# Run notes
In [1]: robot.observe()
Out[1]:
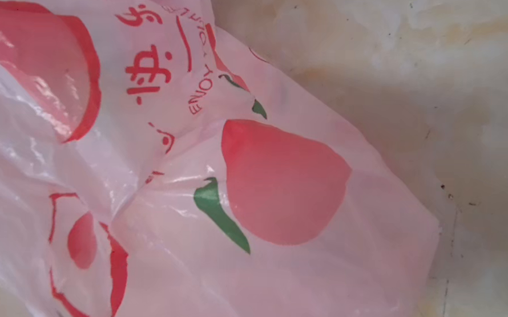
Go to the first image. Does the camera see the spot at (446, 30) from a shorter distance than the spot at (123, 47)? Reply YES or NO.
NO
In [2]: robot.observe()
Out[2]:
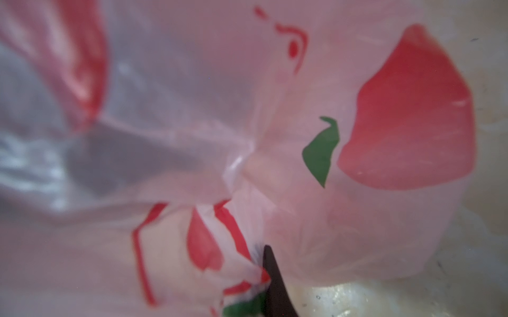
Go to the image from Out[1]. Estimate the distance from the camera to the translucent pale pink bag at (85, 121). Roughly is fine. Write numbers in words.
twelve centimetres
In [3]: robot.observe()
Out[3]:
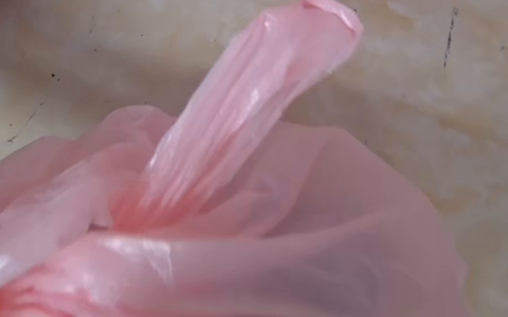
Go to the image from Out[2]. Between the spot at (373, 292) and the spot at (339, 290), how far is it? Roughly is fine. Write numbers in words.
two centimetres
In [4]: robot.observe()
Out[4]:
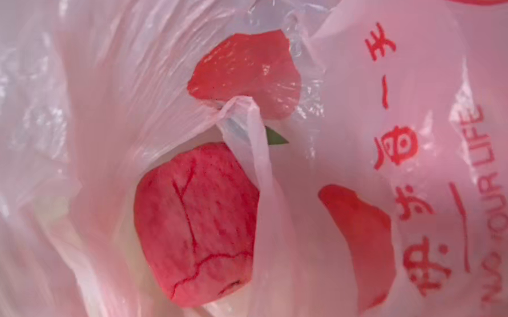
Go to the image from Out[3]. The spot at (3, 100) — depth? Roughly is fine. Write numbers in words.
twenty-seven centimetres
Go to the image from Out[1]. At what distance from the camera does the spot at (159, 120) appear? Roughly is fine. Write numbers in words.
fourteen centimetres
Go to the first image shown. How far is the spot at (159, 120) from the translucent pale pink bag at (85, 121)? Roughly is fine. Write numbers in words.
three centimetres
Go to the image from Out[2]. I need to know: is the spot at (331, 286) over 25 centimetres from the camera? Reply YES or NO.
NO
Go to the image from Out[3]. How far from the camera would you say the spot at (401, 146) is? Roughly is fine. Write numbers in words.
twenty-six centimetres
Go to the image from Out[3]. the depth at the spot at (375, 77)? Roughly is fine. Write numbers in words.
twenty-eight centimetres
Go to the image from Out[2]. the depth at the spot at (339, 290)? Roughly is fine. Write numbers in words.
twelve centimetres
